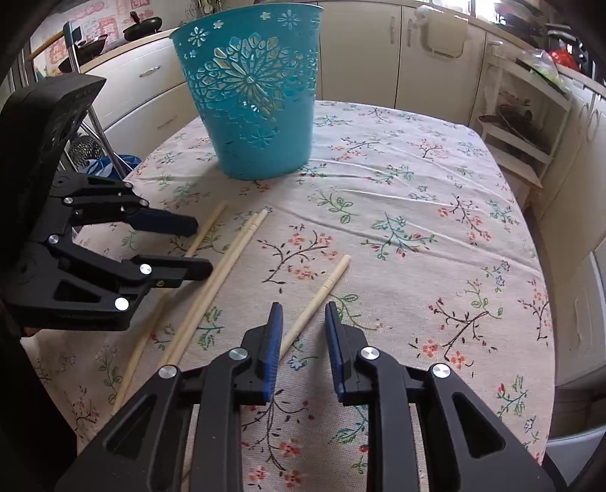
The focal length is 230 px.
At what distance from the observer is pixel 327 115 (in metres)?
0.30

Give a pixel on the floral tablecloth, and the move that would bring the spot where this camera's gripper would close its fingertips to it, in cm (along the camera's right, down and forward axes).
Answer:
[417,212], offset (9.2, -7.1, 4.6)

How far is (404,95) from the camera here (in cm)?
82.4

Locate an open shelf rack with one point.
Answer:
(516,139)

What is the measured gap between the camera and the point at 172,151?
10.91 inches

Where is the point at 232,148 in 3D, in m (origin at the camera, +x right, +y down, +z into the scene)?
(-0.064, -0.094, 0.185)

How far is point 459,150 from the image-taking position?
0.24m

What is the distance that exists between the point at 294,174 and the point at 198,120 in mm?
277

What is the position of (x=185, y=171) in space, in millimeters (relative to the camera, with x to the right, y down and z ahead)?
(-141, -97, 239)

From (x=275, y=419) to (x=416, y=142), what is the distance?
1.028 ft

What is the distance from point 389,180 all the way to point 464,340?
154 millimetres

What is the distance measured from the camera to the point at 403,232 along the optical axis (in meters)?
0.16

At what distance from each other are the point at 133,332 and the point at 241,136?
6.95 inches

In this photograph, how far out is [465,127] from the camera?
0.903 feet

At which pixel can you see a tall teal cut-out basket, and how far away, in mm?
(254, 102), 148 mm

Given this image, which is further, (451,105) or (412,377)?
(451,105)

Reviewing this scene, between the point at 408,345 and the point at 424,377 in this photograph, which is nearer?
the point at 424,377

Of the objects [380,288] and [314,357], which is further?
[380,288]

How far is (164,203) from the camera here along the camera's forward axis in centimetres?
20.7

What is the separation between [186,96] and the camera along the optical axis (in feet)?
3.37
